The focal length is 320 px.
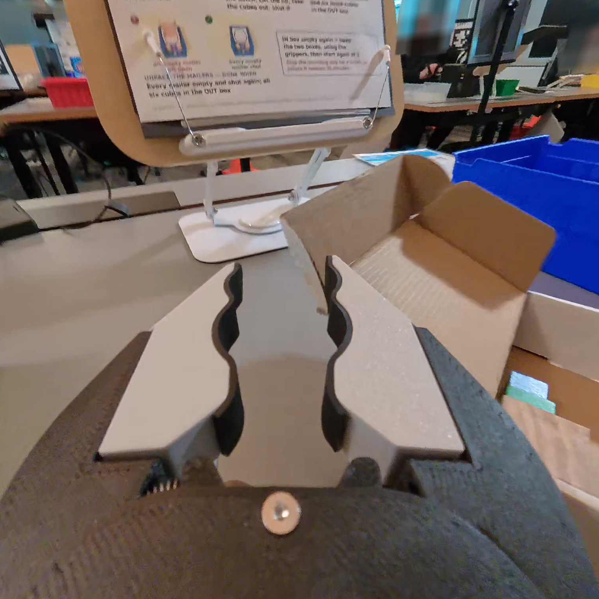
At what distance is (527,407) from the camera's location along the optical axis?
0.599 feet

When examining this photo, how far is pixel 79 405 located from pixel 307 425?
0.546 feet

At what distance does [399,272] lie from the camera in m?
0.22

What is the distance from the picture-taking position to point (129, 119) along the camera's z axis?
0.901 ft

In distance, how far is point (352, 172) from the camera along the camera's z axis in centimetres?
70.9

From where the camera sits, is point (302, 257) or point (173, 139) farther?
point (173, 139)

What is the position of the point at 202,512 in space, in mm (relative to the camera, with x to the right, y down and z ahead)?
(-15, 33, 50)

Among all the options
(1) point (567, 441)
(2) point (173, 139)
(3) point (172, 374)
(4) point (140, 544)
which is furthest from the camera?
(2) point (173, 139)

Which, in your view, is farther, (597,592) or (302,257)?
(302,257)

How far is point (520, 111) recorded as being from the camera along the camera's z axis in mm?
2498

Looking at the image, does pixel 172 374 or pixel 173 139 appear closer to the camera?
pixel 172 374

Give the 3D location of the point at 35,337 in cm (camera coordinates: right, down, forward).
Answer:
(-23.7, 3.4, 27.7)

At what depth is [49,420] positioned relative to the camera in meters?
0.21

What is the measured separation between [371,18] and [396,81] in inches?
2.72

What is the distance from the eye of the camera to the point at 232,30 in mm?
295

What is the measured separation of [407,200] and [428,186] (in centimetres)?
1.7

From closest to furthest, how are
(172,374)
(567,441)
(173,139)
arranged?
1. (172,374)
2. (567,441)
3. (173,139)

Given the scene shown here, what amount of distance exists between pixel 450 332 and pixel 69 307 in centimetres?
34.4

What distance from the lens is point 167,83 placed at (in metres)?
0.28

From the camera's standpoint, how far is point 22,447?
0.20 metres

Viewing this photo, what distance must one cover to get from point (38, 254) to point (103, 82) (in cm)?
25.2

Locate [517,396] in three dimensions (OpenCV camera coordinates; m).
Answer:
(0.133, 0.059, 0.201)

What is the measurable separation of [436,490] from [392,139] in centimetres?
288.2
